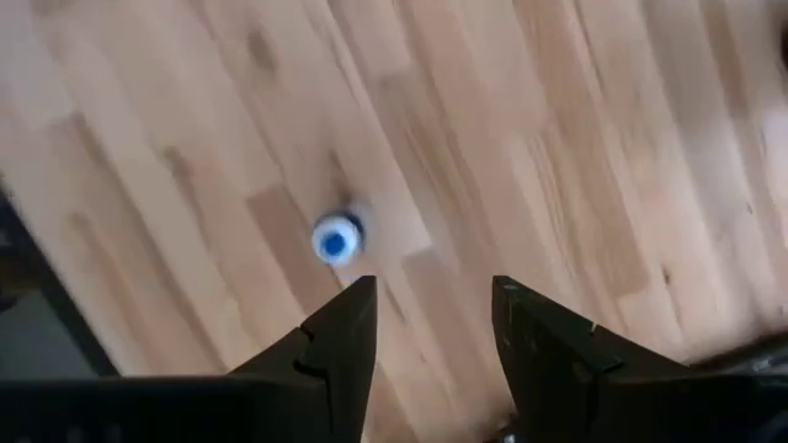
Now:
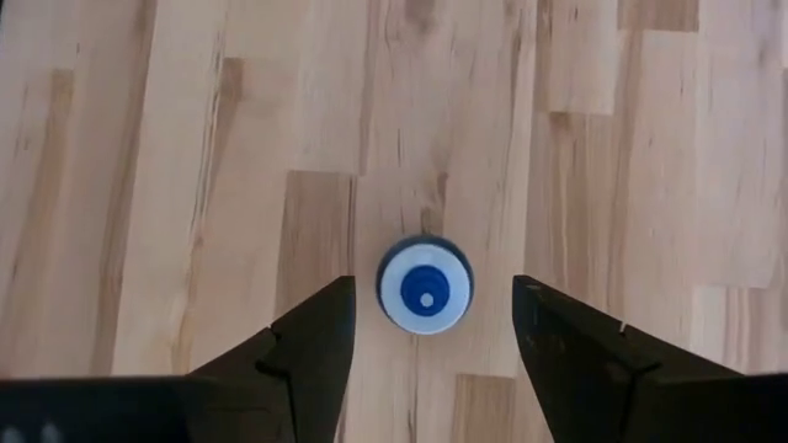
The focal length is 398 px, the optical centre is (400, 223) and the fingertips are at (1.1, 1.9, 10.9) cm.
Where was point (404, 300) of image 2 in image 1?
[328, 251]
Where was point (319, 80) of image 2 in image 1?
[228, 136]
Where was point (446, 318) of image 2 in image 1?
[345, 253]
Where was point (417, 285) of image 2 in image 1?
[330, 242]
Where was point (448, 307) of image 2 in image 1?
[347, 245]
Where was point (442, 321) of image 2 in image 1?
[347, 253]
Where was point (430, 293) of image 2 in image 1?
[336, 245]
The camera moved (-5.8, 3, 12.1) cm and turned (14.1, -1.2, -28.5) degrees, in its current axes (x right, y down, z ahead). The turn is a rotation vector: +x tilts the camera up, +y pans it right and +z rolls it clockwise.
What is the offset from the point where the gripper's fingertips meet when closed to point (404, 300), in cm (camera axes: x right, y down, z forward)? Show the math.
Match in image 1: (328, 251)
Lens distortion: small
With the camera's turn undone = (328, 251) rotated by (-14.1, 1.2, 28.5) degrees = (305, 311)
Parallax in x = 305 − 404 = -99 px
Pixels from centre = 305 − 400 = -95 px
Depth = (focal length × move right − pixels from centre × move ahead) ÷ parallax = (398 × (-5.8) − (-95) × 12.1) ÷ (-99) = (-2308.4 − (-1149.5)) ÷ (-99) = -1158.9 ÷ (-99) = 11.7 cm
Right of the camera = (x − centre x) × depth ÷ focal length = (404 − 400) × 11.7 ÷ 398 = 0.1 cm
Down from the camera = (y − centre y) × depth ÷ focal length = (300 − 223) × 11.7 ÷ 398 = 2.3 cm
Offset = (right, down, depth) − fingertips = (0.1, 2.3, 11.7) − (1.1, 1.9, 10.9) = (-1.0, 0.4, 0.8) cm
If I closed now, would that point be between the fingertips? maybe
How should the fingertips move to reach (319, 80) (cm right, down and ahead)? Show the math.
Match in image 1: (228, 136)
Lens distortion: small
With the camera's turn undone = (228, 136) rotated by (-14.1, 1.2, 28.5) degrees = (281, 166)
Parallax in y = 166 − 80 = 86 px
Pixels from centre = 166 − 223 = -57 px
Depth = (focal length × move down − pixels from centre × move ahead) ÷ parallax = (398 × 3 − (-57) × 12.1) ÷ 86 = (1194 − (-689.7)) ÷ 86 = 1883.7 ÷ 86 = 21.9 cm
Right of the camera = (x − centre x) × depth ÷ focal length = (319 − 400) × 21.9 ÷ 398 = -4.5 cm
Down from the camera = (y − centre y) × depth ÷ focal length = (80 − 223) × 21.9 ÷ 398 = -7.9 cm
Offset = (right, down, depth) − fingertips = (-4.5, -7.9, 21.9) − (1.1, 1.9, 10.9) = (-5.6, -9.8, 11.0) cm
If I closed now, would that point be between the fingertips? no
